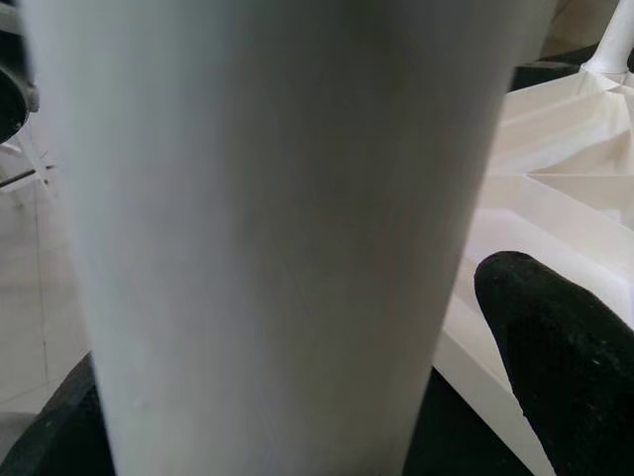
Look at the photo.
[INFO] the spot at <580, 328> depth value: 66 millimeters
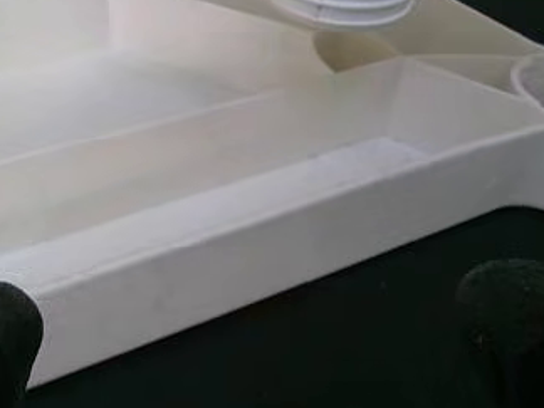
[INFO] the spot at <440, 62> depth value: 234 millimeters
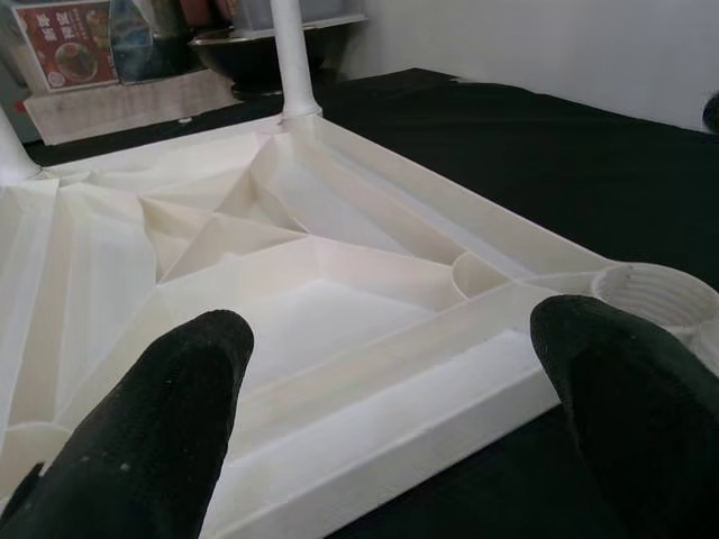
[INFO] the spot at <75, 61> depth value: 1071 millimeters
